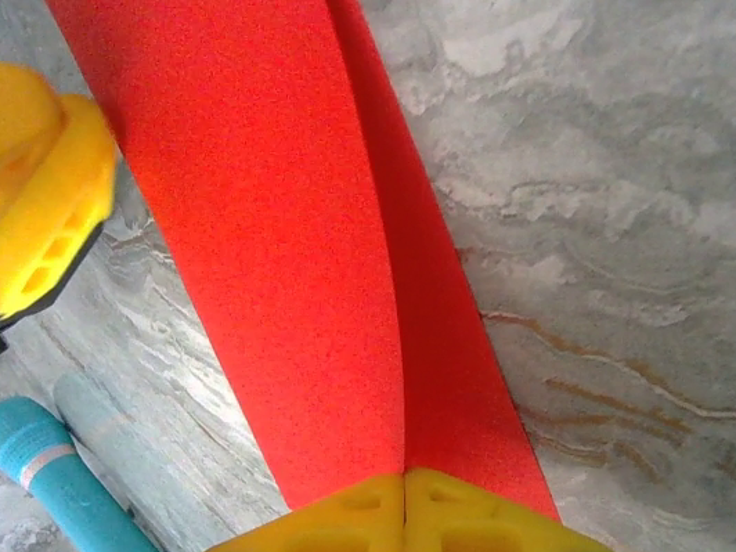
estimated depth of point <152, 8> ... 124 millimetres.
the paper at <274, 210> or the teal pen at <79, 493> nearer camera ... The paper.
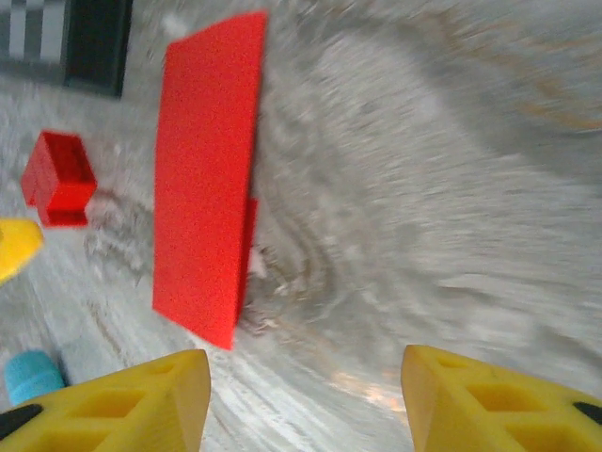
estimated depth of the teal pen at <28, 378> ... 366 millimetres.
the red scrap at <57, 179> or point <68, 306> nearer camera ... The red scrap at <57, 179>.
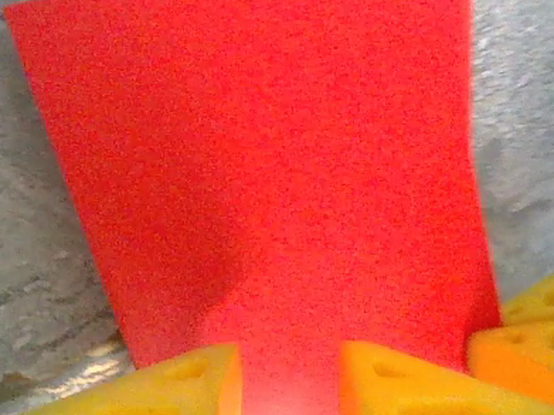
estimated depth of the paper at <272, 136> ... 102 millimetres.
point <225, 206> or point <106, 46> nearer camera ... Point <106, 46>.
